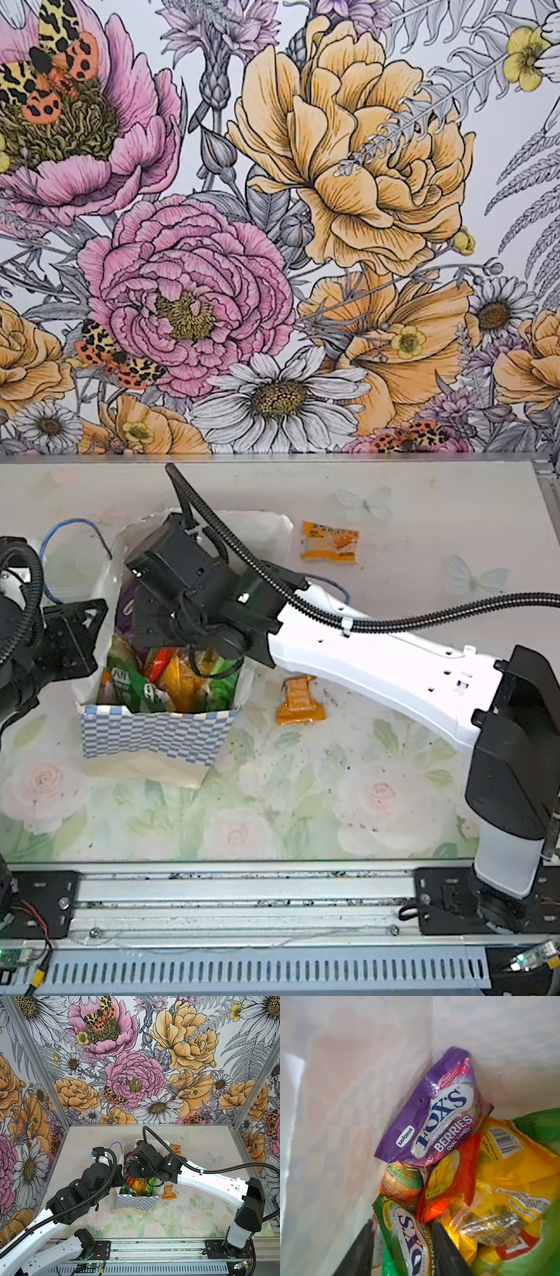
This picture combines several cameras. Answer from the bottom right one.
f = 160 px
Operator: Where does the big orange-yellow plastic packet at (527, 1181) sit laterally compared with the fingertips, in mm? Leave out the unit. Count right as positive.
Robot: 117
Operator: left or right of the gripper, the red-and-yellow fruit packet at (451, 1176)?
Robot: right
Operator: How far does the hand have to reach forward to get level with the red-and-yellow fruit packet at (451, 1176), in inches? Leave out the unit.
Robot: 3.4
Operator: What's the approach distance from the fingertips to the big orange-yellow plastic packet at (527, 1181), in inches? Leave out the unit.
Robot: 2.2
